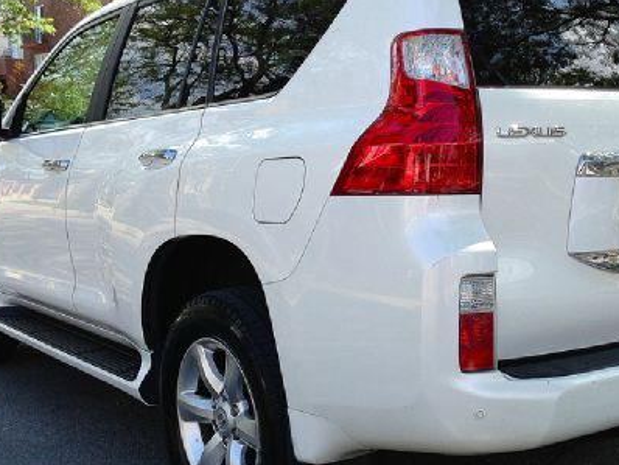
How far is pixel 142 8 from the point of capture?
4208 millimetres

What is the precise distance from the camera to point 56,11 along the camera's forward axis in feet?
169

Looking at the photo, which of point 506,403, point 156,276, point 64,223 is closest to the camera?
point 506,403

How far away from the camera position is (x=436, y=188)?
262 centimetres

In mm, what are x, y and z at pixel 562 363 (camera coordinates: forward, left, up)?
(2739, -717, -371)

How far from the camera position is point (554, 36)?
116 inches

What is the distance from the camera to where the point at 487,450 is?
2.58m

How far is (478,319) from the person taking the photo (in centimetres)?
256

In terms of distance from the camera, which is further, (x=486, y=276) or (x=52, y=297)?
(x=52, y=297)

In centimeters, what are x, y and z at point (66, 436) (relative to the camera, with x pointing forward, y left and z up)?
(440, 107, -90)

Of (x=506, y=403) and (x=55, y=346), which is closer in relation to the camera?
(x=506, y=403)

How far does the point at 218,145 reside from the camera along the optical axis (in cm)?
327

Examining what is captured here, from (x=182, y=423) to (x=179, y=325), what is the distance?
372 mm

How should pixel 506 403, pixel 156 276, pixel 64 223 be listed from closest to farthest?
pixel 506 403 → pixel 156 276 → pixel 64 223

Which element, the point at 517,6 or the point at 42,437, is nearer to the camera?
the point at 517,6

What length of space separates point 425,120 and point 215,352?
1178 mm

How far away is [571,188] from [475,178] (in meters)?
0.34

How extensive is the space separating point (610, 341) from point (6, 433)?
2800 millimetres

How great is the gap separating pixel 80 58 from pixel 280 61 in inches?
73.3

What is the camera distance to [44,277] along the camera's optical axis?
451 cm

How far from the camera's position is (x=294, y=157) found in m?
2.91

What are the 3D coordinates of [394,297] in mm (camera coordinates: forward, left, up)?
(2593, -226, -174)

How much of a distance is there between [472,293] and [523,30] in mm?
865
